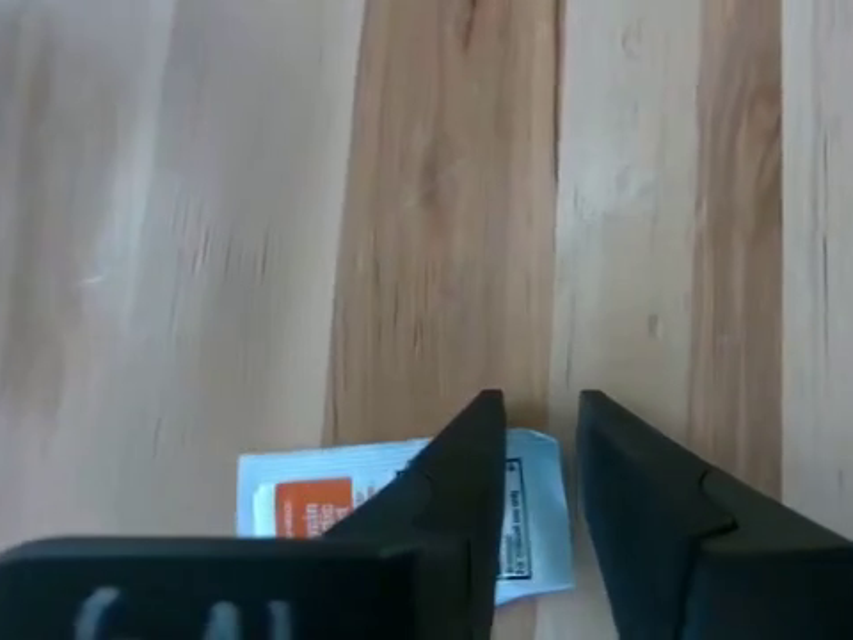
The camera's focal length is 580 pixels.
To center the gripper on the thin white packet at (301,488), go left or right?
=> left
